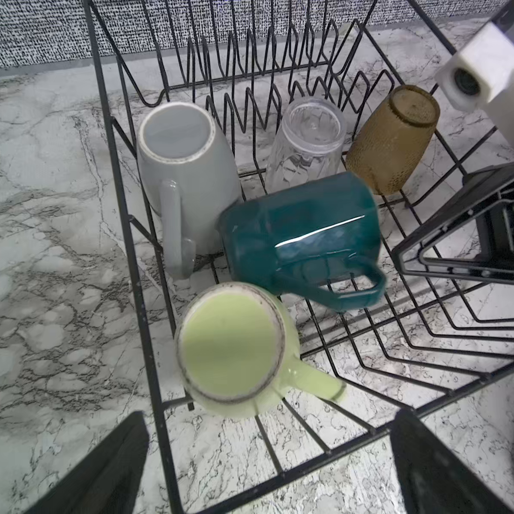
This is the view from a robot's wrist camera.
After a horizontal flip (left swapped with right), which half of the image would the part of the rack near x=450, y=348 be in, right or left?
left
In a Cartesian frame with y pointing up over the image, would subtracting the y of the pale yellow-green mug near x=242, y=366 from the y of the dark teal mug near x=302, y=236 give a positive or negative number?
positive
